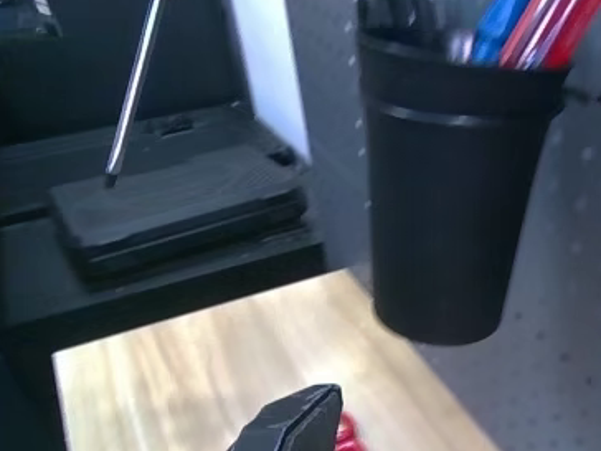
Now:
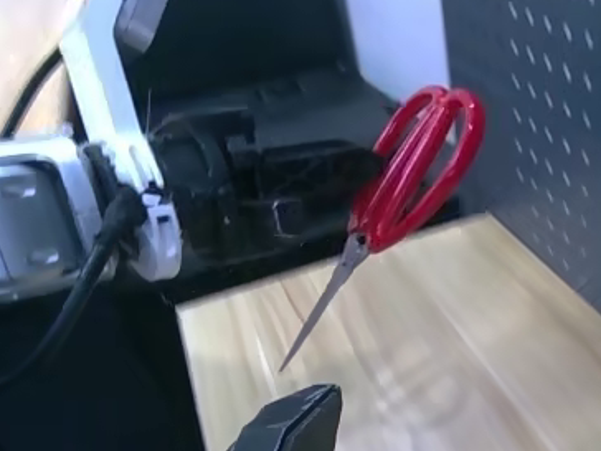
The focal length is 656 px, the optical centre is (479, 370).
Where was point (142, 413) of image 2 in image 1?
[24, 444]
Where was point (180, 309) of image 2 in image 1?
[56, 356]
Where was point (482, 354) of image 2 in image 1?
hidden
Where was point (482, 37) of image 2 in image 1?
[332, 127]
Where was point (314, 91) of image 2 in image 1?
[206, 131]
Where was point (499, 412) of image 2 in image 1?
hidden
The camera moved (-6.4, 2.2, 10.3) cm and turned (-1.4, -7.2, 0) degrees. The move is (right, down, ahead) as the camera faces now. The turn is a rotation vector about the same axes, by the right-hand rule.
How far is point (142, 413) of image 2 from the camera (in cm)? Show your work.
Match in image 1: (24, 444)
Lens distortion: too large to triangulate
Estimated depth ≈ 84.4 cm
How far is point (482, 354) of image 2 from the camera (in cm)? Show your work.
Match in image 1: hidden, so can't triangulate
Estimated depth ≈ 46.8 cm
